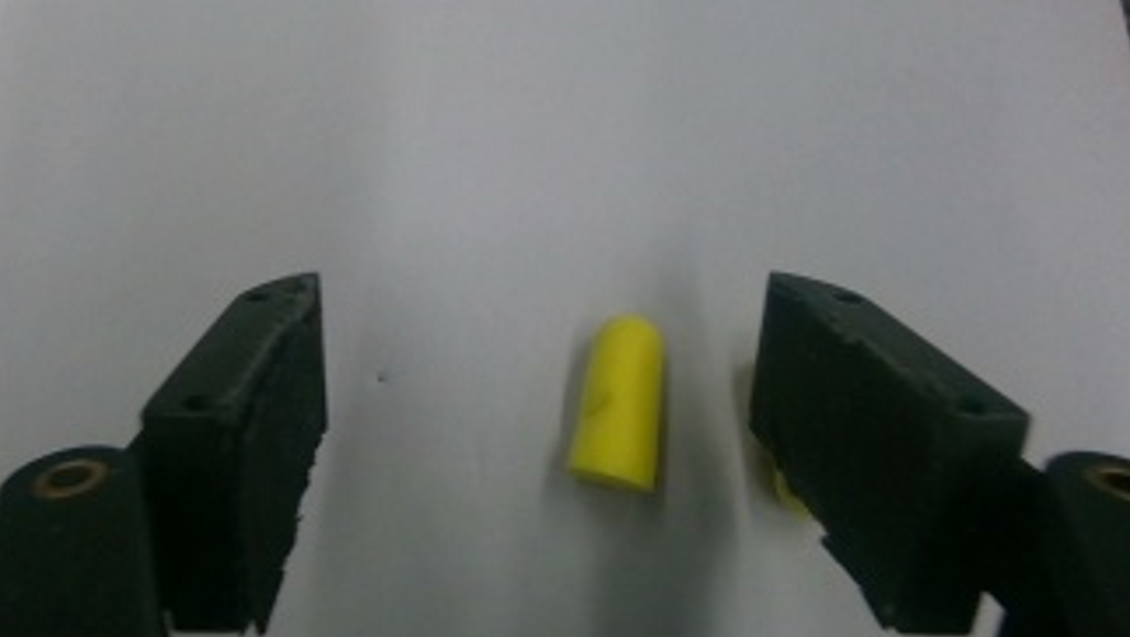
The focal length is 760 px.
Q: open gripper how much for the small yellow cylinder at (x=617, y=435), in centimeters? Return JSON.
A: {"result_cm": 1.1}
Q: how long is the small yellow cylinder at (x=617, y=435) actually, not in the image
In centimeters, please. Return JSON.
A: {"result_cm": 2.5}
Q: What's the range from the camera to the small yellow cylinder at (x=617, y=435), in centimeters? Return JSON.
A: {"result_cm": 10.7}
